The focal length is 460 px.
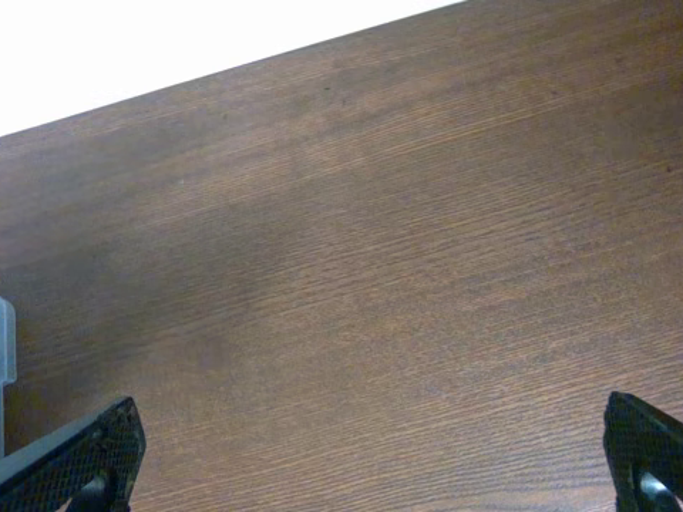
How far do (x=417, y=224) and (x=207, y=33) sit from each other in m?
0.25

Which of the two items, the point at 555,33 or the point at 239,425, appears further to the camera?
the point at 555,33

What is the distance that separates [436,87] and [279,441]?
310 mm

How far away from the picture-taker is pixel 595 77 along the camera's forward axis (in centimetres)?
37.6

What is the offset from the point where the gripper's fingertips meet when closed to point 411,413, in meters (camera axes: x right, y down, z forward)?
(0.042, 0.068, 0.203)

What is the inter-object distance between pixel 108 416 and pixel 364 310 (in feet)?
0.82

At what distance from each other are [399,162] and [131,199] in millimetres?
230

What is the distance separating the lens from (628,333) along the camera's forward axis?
295mm

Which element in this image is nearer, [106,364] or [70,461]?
[70,461]

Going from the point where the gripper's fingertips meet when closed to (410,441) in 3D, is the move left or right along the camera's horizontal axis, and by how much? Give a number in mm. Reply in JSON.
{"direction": "right", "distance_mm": 40}

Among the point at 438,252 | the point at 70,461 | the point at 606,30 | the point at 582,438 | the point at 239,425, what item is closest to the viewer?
the point at 70,461

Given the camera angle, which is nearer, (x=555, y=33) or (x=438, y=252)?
(x=438, y=252)

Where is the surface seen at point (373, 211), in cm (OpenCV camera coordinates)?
(2.6, -3.5, 36.0)

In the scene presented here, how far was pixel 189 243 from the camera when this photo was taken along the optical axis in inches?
14.78

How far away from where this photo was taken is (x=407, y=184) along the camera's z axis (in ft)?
1.20

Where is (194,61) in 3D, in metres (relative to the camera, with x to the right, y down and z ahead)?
(-0.136, -0.180, 0.431)

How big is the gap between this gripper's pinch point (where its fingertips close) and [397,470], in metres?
0.22

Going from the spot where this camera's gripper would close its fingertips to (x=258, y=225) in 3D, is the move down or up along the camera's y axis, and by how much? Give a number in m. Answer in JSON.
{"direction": "up", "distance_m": 0.059}

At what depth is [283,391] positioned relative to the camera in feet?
1.04

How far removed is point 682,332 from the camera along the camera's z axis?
0.29 metres

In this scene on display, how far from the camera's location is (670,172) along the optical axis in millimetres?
333

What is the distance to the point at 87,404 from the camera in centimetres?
33.7

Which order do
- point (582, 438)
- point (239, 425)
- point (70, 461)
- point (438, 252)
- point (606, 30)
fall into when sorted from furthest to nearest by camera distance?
1. point (606, 30)
2. point (438, 252)
3. point (239, 425)
4. point (582, 438)
5. point (70, 461)

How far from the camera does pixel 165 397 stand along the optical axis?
32.9 centimetres

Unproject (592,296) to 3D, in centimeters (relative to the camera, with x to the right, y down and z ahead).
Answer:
(17.2, 2.8, 30.8)

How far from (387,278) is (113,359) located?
8.33 inches

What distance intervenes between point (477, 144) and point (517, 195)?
55 millimetres
